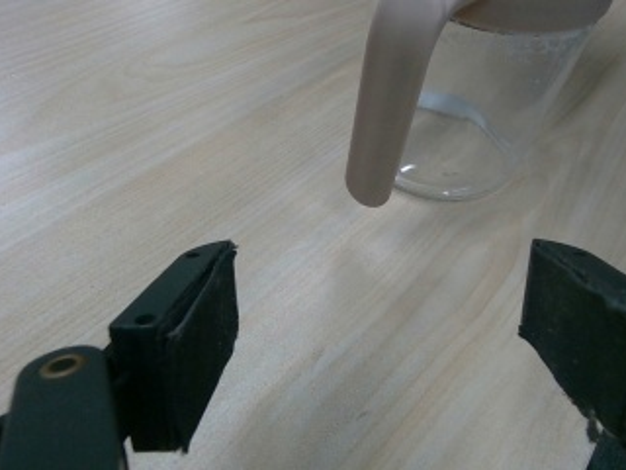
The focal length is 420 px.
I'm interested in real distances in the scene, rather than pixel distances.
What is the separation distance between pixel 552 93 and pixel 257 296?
0.423 feet

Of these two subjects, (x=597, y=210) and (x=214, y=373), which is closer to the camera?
(x=214, y=373)

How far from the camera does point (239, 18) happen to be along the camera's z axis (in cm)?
27.0

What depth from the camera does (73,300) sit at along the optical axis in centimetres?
14.7

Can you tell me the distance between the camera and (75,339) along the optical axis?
139 millimetres

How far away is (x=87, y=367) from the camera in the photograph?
65mm

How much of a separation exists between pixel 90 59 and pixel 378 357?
215 mm

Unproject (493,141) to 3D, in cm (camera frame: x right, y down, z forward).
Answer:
(6.9, -3.5, 15.6)

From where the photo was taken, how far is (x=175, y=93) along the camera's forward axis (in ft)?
0.717

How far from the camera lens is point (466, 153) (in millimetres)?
160

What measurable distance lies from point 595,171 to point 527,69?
0.099m

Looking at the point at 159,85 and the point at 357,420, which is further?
the point at 159,85

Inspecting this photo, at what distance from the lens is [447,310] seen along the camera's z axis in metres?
0.148

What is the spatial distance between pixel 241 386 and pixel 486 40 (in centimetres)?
12.8

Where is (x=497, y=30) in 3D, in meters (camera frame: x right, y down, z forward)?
(0.053, -0.059, 0.117)

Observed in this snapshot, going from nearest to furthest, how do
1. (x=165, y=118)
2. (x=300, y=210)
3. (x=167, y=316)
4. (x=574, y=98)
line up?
(x=167, y=316) → (x=300, y=210) → (x=165, y=118) → (x=574, y=98)

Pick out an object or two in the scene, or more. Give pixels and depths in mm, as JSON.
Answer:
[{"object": "pitcher", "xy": [480, 108], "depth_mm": 142}]

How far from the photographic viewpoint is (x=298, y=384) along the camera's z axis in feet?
0.431
